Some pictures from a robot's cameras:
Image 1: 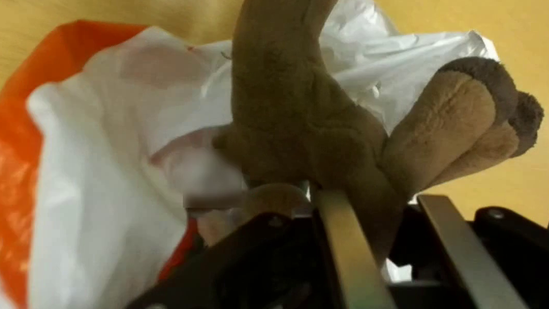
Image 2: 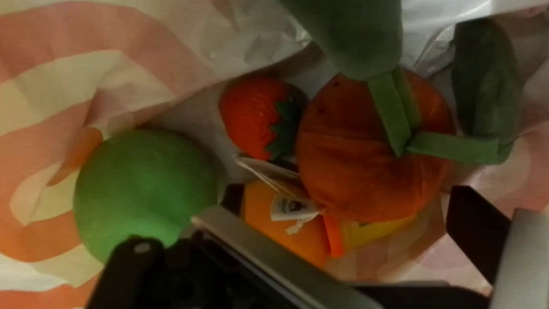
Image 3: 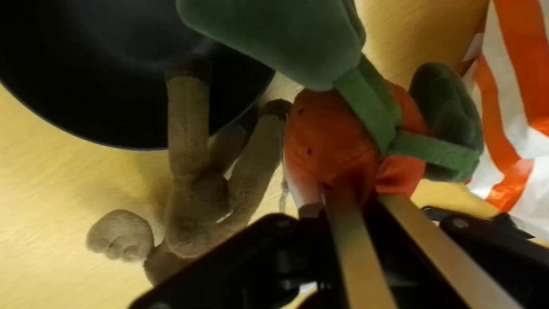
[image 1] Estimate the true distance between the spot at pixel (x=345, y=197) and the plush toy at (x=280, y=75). 47 millimetres.
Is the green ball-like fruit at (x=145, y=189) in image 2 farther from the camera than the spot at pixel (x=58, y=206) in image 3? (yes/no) No.
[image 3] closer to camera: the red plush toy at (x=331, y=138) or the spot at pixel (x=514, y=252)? The spot at pixel (x=514, y=252).
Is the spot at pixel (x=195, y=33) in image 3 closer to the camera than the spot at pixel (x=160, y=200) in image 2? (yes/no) No.
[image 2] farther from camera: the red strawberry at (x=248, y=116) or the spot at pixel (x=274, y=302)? The red strawberry at (x=248, y=116).
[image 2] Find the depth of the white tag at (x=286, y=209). 221 millimetres.
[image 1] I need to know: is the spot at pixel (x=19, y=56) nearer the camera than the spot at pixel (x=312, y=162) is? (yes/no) No.
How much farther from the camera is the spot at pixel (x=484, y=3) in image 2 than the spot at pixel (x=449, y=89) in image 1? 41 millimetres.
